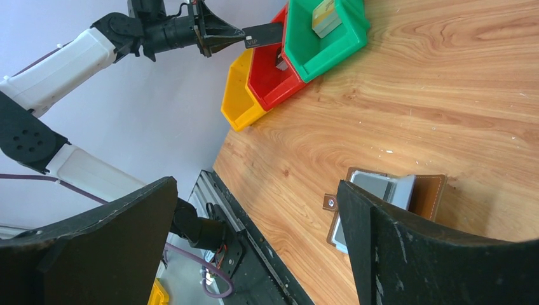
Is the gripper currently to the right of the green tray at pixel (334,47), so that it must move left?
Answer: No
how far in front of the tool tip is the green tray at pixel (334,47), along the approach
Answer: 12.1 inches
